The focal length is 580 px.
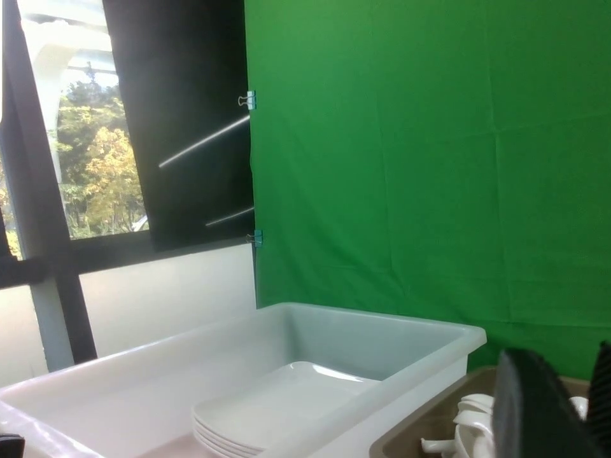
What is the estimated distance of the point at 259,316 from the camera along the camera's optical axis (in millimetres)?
967

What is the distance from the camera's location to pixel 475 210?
0.780 m

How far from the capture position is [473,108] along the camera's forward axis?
2.500ft

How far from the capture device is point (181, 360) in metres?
0.858

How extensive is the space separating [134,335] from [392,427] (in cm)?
162.7

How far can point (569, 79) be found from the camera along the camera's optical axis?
2.205 feet

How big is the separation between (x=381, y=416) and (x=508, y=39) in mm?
488

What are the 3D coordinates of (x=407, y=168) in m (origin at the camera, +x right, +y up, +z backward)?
(0.150, 0.089, -0.847)

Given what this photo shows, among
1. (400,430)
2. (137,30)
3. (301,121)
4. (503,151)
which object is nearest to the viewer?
(400,430)

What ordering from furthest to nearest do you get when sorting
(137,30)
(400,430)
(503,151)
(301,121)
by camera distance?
(137,30) → (301,121) → (503,151) → (400,430)

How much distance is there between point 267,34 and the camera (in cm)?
100.9

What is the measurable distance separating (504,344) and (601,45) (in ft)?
1.307

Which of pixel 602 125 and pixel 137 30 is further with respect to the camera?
pixel 137 30

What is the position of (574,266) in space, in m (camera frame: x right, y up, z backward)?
(0.335, -0.047, -0.696)

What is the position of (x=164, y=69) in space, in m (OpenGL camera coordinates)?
(-0.441, 0.505, -1.883)

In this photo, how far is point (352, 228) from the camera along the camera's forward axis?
935mm

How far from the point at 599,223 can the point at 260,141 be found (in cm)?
60.0

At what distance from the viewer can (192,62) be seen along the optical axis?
6.382 ft

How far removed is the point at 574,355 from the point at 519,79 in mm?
358

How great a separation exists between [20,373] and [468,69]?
147.9 cm

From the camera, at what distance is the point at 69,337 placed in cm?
159.9

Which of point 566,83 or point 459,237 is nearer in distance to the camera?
point 566,83
